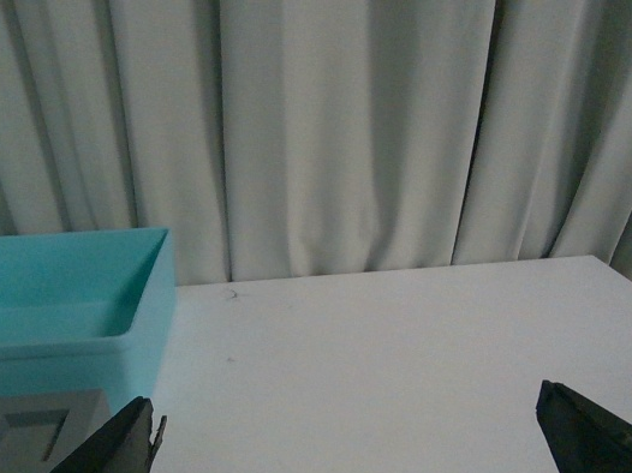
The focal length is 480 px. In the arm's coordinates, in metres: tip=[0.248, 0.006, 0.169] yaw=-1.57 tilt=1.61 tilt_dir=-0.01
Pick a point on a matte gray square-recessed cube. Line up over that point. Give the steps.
Matte gray square-recessed cube: at (18, 437)
Going straight down, the gripper lands: below the image
Gap right in the image ~ -0.217 m
Gap up in the image ~ 0.188 m
Image right, in the arm's axes = (cos(yaw), sin(yaw)) = (cos(-1.57), sin(-1.57)) = (0.001, -1.000)
Image up, in the arm's axes = (-sin(yaw), cos(yaw)) = (1.000, 0.001)
Move = gap right * image right + gap up * image up = -0.217 * (0.001, -1.000) + 0.188 * (1.000, 0.001) = (0.188, 0.217) m
Target = tip + move = (0.248, 0.006) + (0.188, 0.217) = (0.436, 0.223) m
Distance to move = sqrt(0.188**2 + 0.217**2) = 0.287 m
Lined up before moving (within 0.02 m)? 0.287 >= 0.02, so no
